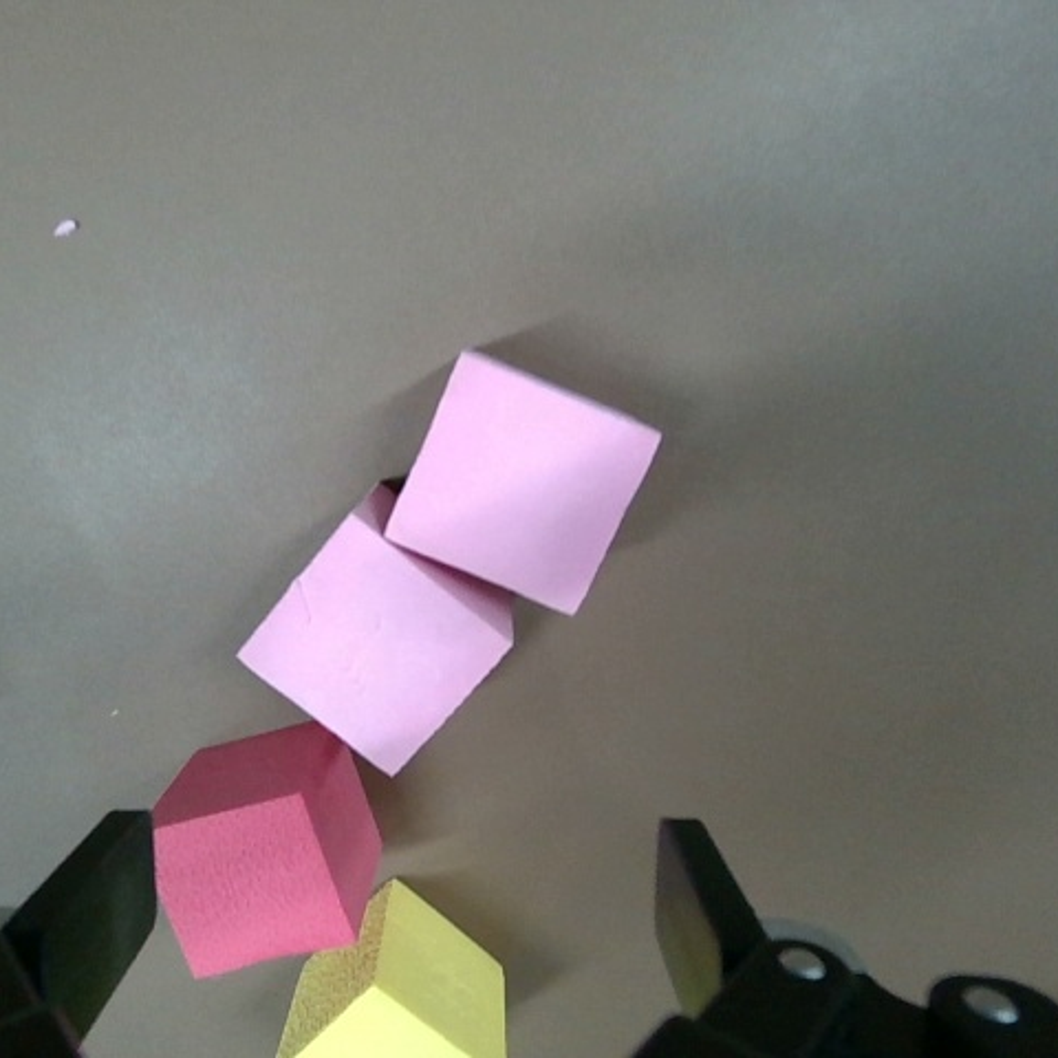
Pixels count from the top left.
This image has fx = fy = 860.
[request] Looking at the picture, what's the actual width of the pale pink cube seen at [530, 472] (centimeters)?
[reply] Around 6 cm, I'd say.
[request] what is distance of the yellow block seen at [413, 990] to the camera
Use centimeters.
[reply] Depth: 30 cm.
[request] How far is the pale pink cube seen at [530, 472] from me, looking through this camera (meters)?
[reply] Around 0.25 m.
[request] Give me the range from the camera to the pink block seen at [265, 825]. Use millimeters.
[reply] Roughly 279 mm from the viewpoint.
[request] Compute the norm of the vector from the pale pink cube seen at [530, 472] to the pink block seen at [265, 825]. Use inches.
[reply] The distance is about 6 in.
